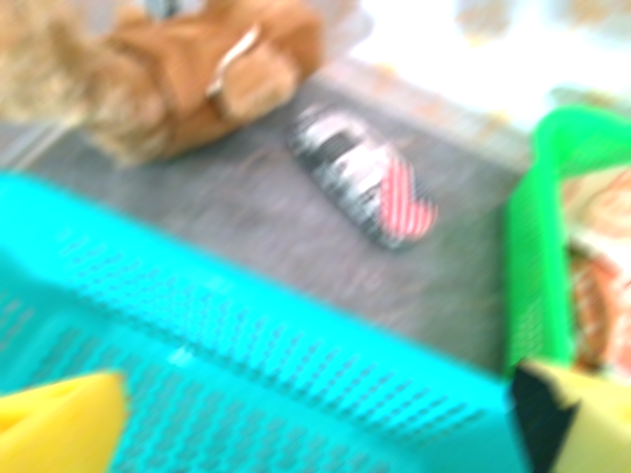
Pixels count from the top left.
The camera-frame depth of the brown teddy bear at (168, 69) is 27.3 centimeters.
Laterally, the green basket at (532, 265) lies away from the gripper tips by 16.9 centimeters to the right.
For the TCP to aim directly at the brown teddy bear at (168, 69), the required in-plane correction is 10.6 centimeters to the left and 6.0 centimeters up.
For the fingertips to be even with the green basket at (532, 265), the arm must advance 19.4 centimeters.
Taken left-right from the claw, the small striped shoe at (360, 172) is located 3.8 centimeters to the right.
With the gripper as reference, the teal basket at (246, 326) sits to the left.
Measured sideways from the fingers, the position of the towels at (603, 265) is 23.0 centimeters to the right.
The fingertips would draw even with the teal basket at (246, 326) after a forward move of 10.0 centimeters.
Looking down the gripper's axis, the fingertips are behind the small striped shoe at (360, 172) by 26.4 centimeters.
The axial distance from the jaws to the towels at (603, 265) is 20.1 centimeters.
